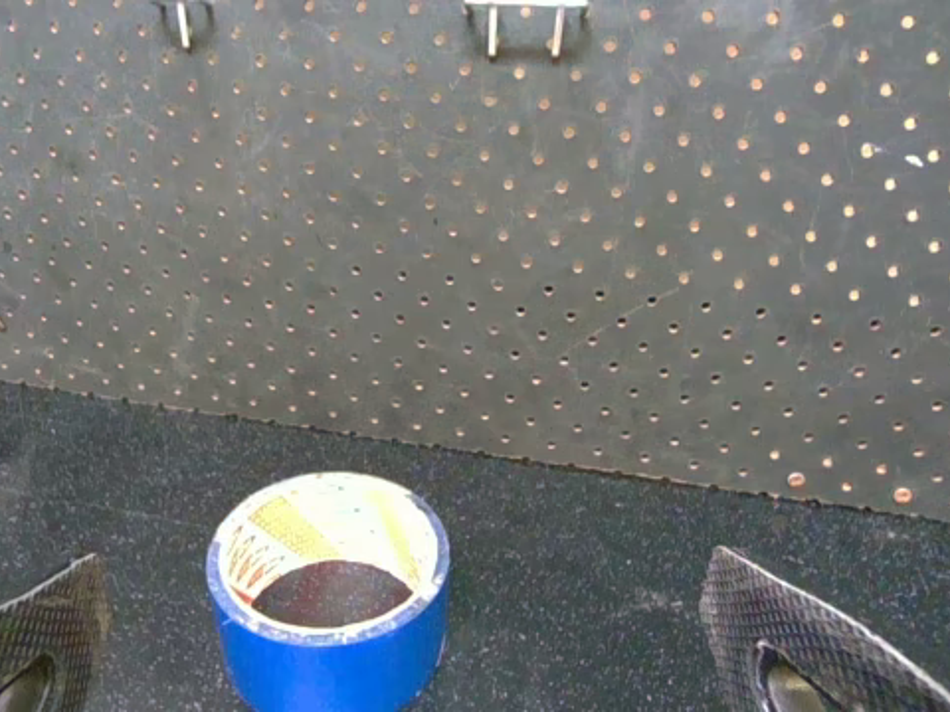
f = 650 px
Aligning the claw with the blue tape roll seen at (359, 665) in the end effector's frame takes 18 mm left and 122 mm down.
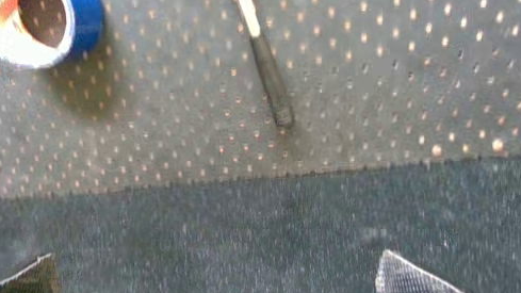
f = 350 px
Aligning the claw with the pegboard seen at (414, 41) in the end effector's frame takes 160 mm right and 18 mm up.
